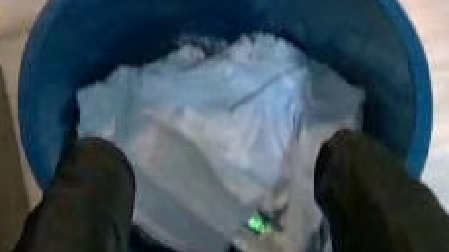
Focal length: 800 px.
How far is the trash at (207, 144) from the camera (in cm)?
70.6
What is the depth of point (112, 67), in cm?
69.6
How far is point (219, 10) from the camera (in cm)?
70.4
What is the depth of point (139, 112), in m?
0.663
